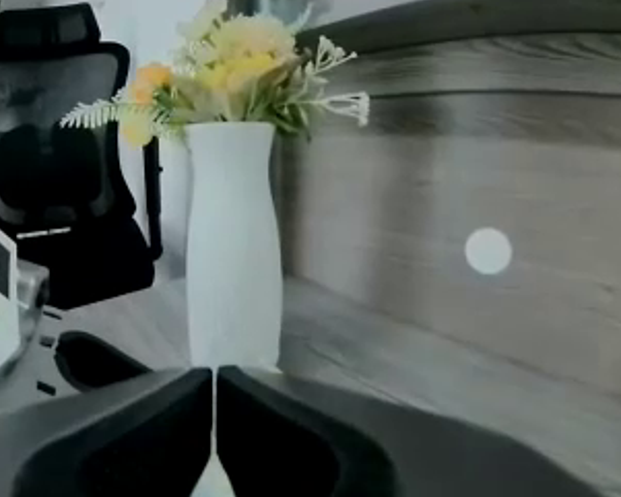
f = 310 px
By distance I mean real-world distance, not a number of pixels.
Distance from pixel [234, 279] to pixel [434, 21]? A rough figure will do. Tell me briefly.
Answer: Going straight from pixel [434, 21] to pixel [234, 279] covers 28 cm.
please estimate depth for the black office chair seen at [50, 174]
A rough figure will do. Use a full sentence.
Answer: The estimated depth of the black office chair seen at [50, 174] from the camera is 65 cm.
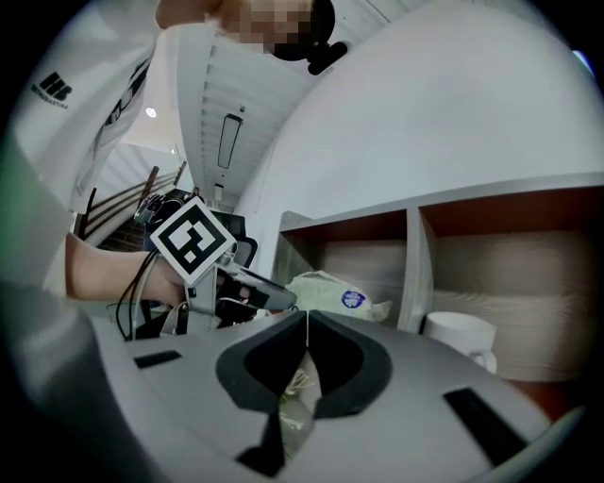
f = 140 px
Distance from pixel [206, 236] to pixel [319, 144]? A rough figure will do. Tell me briefly.
Answer: Going straight from pixel [319, 144] to pixel [206, 236] covers 66 cm.
please estimate depth for pixel [206, 236]
A rough figure will do. Use a full sentence.
Answer: The estimated depth of pixel [206, 236] from the camera is 12 cm.
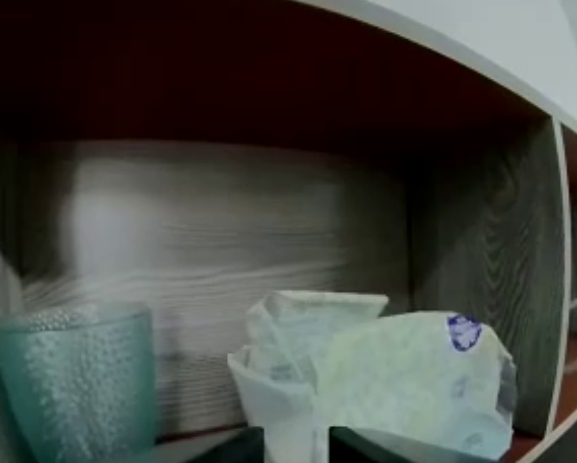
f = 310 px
Distance from the grey divider seen at [476, 273] to pixel [498, 212]? A rough figure will do. Use a full sentence.
Answer: Going straight from pixel [498, 212] to the grey divider seen at [476, 273] covers 5 cm.
please estimate depth for the grey divider seen at [476, 273]
A rough figure will do. Use a full sentence.
Answer: The estimated depth of the grey divider seen at [476, 273] from the camera is 20 cm.
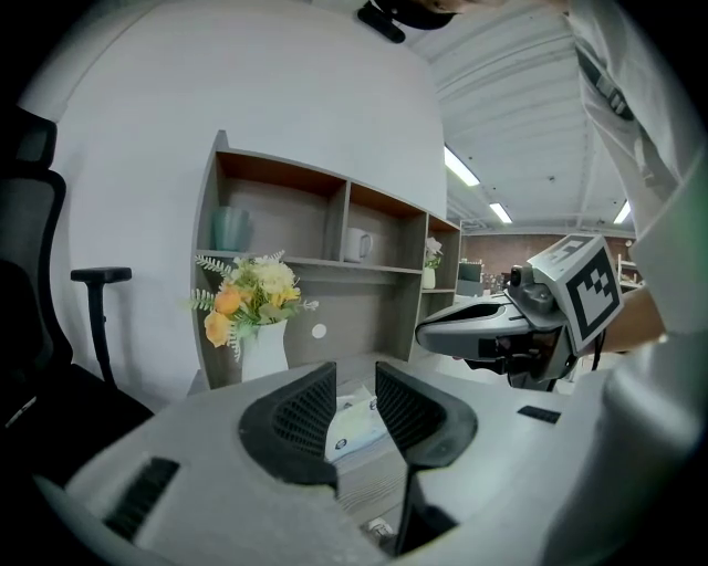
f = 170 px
Distance from the shelf seen at [332, 264] to the tissue pack seen at [356, 427]? A rough figure will do. Use a full sentence.
Answer: Going straight from the tissue pack seen at [356, 427] to the shelf seen at [332, 264] covers 34 cm.
please estimate depth for pixel [330, 166]
A rough figure will do. Use a full sentence.
Answer: The estimated depth of pixel [330, 166] from the camera is 47 cm.
